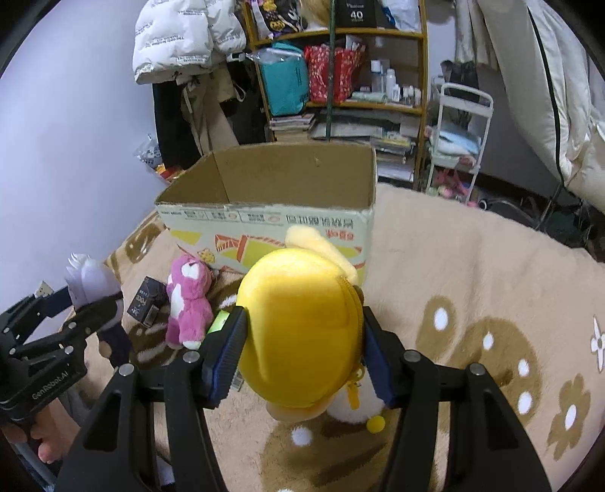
Looking from the camera, how much further away is the spot at (487, 181) than the spot at (343, 252)?
74.5 centimeters.
At which pixel can you see a white cart, and how far away, in cm?
(461, 125), 71.9 centimeters
Between the pink bear seen at (189, 299) and the spot at (343, 219), what's the distance?
18.2 centimeters.
distance from the spot at (323, 95) to the spot at (453, 183)?
71.6 centimeters.
Of the spot at (326, 250) and the yellow plush, which lies nearer to the camera?
The yellow plush.
